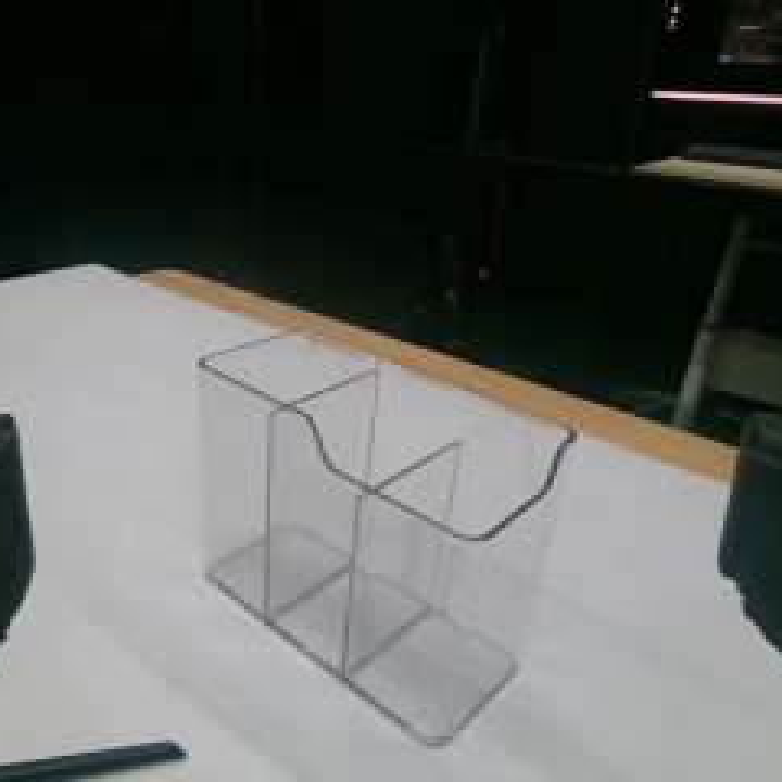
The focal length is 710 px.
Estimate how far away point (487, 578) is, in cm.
21.2
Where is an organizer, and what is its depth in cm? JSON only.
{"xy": [350, 448], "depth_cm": 28.5}
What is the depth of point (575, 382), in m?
1.838
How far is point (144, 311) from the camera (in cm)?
63.3
